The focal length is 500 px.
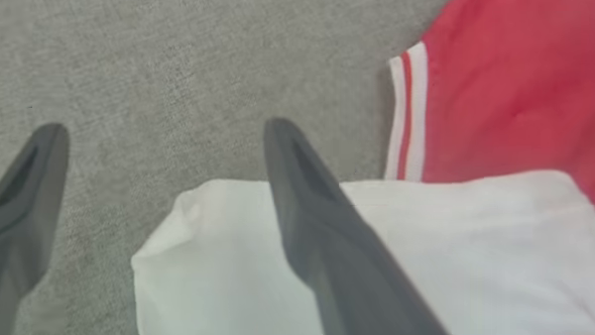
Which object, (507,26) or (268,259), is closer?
(268,259)

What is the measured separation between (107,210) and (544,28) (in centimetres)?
17.6

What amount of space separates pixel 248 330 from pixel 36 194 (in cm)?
10.0

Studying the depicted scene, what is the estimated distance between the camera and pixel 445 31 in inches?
7.73

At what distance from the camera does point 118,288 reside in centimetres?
15.6

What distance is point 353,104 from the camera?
0.629 ft

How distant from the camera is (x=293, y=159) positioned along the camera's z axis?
9.3 centimetres

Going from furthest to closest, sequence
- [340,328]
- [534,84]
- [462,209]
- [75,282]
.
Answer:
[534,84] → [462,209] → [75,282] → [340,328]

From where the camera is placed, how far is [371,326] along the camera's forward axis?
70 mm

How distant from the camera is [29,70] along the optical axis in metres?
0.172

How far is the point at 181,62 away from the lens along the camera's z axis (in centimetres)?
18.4

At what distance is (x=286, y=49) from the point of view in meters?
0.194

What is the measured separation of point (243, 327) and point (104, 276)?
1.85 inches

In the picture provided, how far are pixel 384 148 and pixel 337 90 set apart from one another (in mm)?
27

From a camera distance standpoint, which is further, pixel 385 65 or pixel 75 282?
pixel 385 65

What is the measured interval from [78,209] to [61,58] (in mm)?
62

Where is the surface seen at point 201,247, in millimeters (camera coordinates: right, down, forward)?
(-32, 26, 163)

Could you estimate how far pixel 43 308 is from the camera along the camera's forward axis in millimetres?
150

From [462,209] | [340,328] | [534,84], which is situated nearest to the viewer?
[340,328]

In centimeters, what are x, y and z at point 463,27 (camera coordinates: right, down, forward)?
(6.3, -5.4, 20.0)

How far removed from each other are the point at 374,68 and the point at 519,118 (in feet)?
0.173

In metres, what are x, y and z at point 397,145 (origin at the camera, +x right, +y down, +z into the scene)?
(0.034, -0.008, 0.182)

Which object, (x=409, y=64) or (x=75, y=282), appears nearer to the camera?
(x=75, y=282)
